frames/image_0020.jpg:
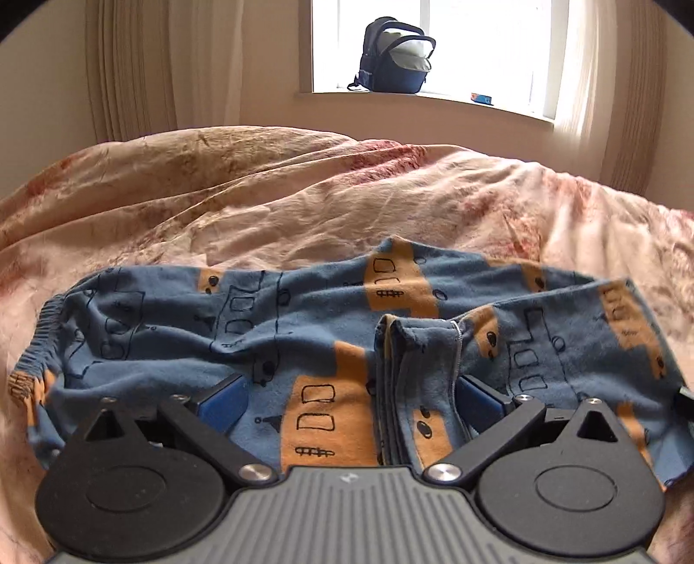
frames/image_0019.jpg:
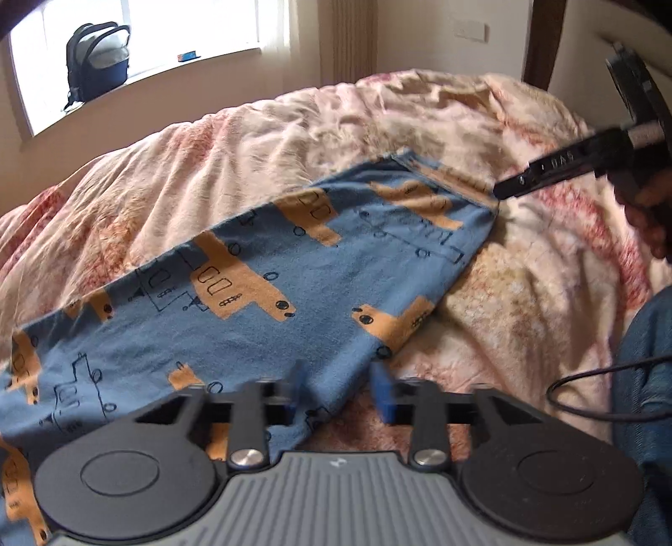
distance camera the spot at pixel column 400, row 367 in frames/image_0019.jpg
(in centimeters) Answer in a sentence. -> I'd estimate 17.9 cm.
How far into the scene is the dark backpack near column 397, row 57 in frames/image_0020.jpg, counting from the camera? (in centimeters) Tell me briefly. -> Maybe 121.9 cm.
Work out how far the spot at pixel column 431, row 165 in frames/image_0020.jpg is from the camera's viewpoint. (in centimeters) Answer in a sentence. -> That's 35.8 cm.
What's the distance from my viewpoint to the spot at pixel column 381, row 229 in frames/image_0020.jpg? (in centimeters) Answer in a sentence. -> The camera is 25.6 cm from the spot at pixel column 381, row 229 in frames/image_0020.jpg.
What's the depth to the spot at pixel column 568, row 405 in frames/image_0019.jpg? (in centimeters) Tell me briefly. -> Depth: 15.7 cm.
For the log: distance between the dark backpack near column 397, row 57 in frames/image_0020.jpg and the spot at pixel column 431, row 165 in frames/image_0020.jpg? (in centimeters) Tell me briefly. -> Straight line: 134.2 cm.
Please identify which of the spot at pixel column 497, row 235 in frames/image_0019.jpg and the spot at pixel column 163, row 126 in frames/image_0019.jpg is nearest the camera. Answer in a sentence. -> Pretty sure it's the spot at pixel column 497, row 235 in frames/image_0019.jpg.
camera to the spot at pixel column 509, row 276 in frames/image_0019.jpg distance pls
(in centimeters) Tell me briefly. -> Depth: 21.3 cm.
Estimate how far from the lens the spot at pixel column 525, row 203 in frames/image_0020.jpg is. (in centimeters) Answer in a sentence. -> The spot at pixel column 525, row 203 in frames/image_0020.jpg sits about 29.5 cm away.
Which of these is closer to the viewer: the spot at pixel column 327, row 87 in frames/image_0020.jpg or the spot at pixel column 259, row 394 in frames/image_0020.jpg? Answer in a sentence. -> The spot at pixel column 259, row 394 in frames/image_0020.jpg is closer to the camera.
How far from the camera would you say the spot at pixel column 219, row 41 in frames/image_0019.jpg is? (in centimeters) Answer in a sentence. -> The camera is 135.2 cm from the spot at pixel column 219, row 41 in frames/image_0019.jpg.
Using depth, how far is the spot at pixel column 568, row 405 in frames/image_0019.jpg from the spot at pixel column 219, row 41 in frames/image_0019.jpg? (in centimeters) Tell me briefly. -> About 221.1 cm, straight-line.
